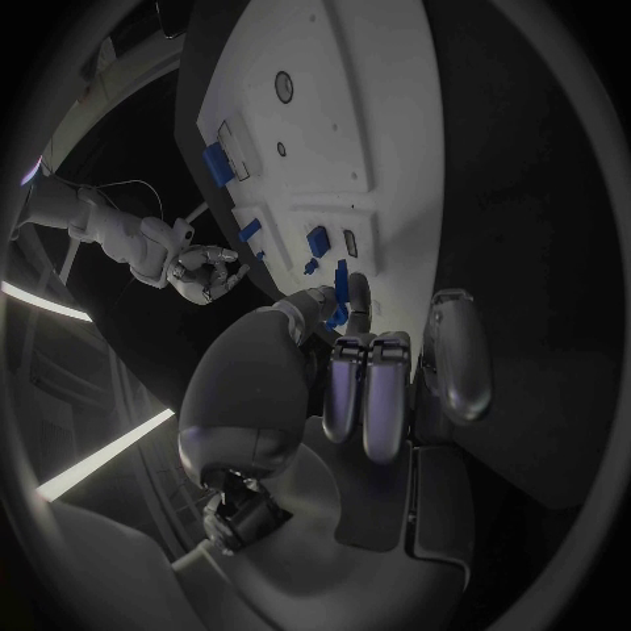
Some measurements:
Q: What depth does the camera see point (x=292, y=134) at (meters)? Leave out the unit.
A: 0.123
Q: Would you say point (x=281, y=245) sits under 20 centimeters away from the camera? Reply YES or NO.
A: NO
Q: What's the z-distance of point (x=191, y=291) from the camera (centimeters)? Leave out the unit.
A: 32.4
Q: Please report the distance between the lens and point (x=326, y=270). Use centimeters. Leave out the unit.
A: 24.5
